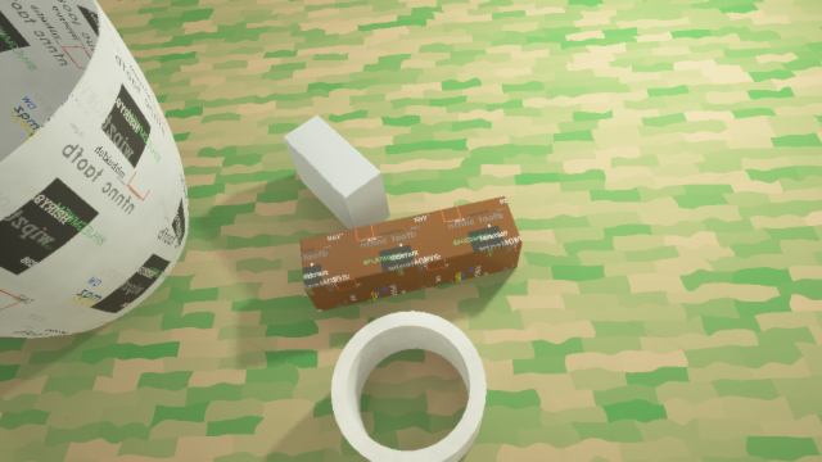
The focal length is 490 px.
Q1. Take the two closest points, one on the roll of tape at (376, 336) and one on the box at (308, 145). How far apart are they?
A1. 94 mm

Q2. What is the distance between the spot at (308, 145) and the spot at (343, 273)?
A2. 113 mm

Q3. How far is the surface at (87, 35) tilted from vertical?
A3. 3°

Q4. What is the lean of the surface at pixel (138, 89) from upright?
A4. 2°

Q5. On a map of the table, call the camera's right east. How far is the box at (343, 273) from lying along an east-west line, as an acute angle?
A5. 11°

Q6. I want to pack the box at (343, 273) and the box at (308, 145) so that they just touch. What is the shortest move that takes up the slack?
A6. 15 mm

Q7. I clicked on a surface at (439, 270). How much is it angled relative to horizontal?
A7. 90°

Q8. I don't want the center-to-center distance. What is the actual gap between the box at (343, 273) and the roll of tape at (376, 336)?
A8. 35 mm

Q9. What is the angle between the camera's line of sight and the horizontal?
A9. 58°

